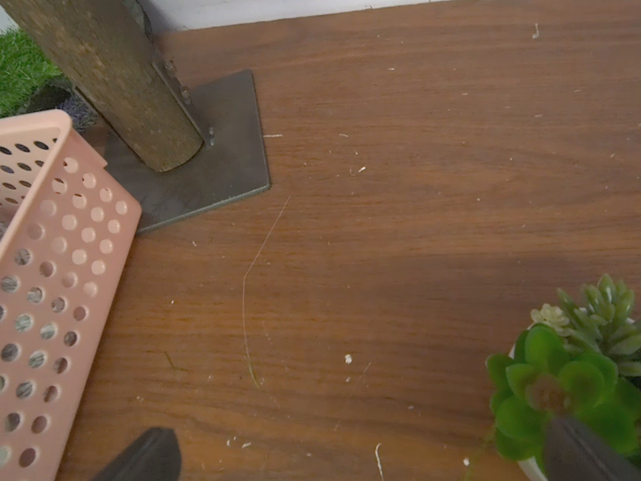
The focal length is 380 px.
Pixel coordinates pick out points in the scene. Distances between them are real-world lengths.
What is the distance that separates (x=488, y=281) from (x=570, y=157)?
10.8 cm

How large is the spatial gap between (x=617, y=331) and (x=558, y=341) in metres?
0.026

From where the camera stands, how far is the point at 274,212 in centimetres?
29.1

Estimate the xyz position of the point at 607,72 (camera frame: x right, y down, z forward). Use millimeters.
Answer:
(225, -122, 277)

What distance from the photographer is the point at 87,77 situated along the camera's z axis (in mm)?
255

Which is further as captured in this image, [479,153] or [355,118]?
[355,118]

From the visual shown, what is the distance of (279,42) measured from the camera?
0.395 m

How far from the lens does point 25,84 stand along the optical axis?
1.196 ft

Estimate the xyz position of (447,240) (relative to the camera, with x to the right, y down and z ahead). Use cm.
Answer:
(8.5, 0.0, 24.7)

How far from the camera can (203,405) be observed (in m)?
0.237

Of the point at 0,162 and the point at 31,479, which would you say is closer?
the point at 31,479

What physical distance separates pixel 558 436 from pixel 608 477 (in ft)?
0.059

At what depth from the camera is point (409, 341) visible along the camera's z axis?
0.223 m

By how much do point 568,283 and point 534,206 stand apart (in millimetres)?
53

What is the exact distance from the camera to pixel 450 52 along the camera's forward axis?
0.329m

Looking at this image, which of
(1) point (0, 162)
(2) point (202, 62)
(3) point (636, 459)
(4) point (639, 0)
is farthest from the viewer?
(2) point (202, 62)

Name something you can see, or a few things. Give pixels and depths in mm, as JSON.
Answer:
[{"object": "small potted succulent", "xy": [610, 372], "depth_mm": 132}, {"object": "trunk", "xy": [72, 22], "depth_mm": 230}]

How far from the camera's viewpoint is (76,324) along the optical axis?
0.829 feet
